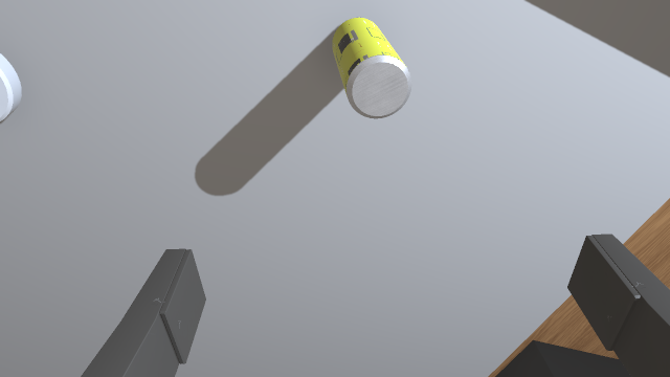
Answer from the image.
Estimate how much forward motion is left before the fingertips draw level with the can near (370, 69). Measure in cm.
roughly 25.1 cm
How far should the hand move laterally to line up with the spot at pixel (335, 137) in cm?
0.8 cm to the left
what sideways move puts the gripper in line with the spot at pixel (124, 18) in cm?
21.3 cm to the left
Quick check: fingertips to the spot at pixel (128, 109), along the approach axis, how far in cm?
roughly 36.5 cm
For the spot at pixel (128, 109), what's the left/right correction for the gripper in cm?
23.4 cm to the left
Determine whether the gripper is lined up with the can near (370, 69) to a tolerance of 2 cm. (Y/N)
N
